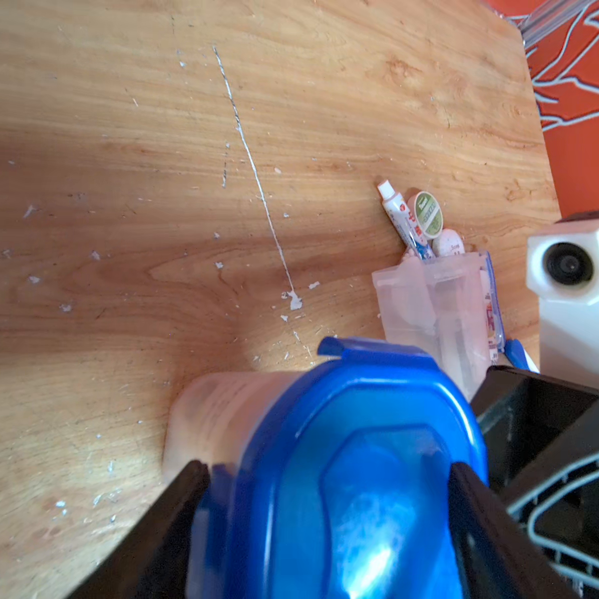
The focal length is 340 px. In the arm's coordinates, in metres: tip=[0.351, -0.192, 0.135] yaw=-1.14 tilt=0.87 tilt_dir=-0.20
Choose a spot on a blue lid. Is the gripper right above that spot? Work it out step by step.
Blue lid: at (326, 520)
Where the gripper would land: (333, 479)
Error right in the image ~ -0.014 m
Error up in the image ~ -0.001 m
Image right, in the arm's axes = (cos(yaw), sin(yaw)) = (cos(-1.14), sin(-1.14)) = (0.418, -0.909)
Image up, in the arm's axes = (-sin(yaw), cos(yaw)) = (0.909, 0.418)
Move = error right * image right + error up * image up = -0.014 * (0.418, -0.909) + (-0.001) * (0.909, 0.418) = (-0.007, 0.012) m
New position = tip + move = (0.351, -0.192) + (-0.007, 0.012) = (0.344, -0.180) m
Distance to move = sqrt((-0.007)**2 + 0.012**2) = 0.014 m
Lined up (within 0.02 m)? 0.014 < 0.02, so yes
